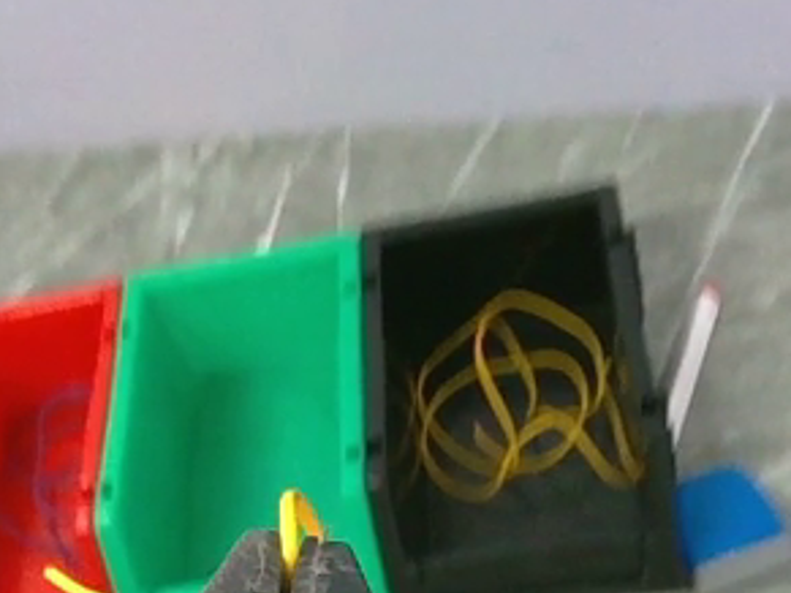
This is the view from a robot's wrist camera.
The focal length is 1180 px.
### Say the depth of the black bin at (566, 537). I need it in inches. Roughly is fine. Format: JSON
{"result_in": 19}

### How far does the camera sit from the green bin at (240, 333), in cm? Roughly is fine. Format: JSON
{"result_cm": 61}

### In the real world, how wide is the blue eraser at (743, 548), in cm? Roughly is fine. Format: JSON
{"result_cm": 4}

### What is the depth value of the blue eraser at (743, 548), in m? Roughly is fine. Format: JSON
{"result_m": 0.48}

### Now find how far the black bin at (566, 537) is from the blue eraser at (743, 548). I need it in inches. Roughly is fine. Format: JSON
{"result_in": 3}

